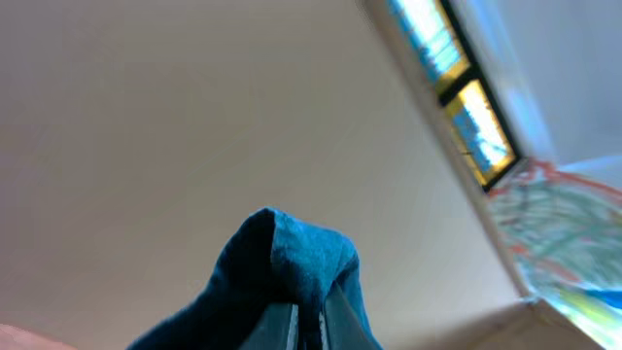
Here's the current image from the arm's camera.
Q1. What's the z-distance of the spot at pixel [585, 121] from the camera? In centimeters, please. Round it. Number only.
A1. 124

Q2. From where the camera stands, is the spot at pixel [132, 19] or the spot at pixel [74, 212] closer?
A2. spot at pixel [132, 19]

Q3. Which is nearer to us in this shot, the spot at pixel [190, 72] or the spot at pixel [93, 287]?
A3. spot at pixel [190, 72]

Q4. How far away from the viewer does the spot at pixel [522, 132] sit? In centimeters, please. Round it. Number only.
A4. 147

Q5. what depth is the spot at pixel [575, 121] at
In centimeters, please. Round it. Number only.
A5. 126

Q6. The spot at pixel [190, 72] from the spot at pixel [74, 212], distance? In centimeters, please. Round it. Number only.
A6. 28

